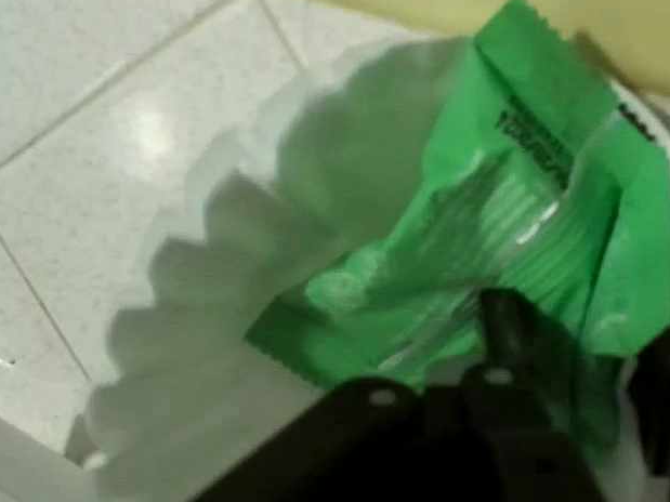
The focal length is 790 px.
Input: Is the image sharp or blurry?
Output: Somewhat blurry.
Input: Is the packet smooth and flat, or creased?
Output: The packet is creased and crumpled.
Input: What distance is the spot at (515, 428) from the camera at in cm? Round it. Leave out the unit.
Output: 11
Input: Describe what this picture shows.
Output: A green packet with dark printing rests by a pale, translucent item with a scalloped edge, above a light tiled surface, with dark gripper parts in the foreground.
Input: Tell me the distance between the camera and the wrapper near (521, 185). Give it in cm. Round it. Leave out the unit.
Output: 15
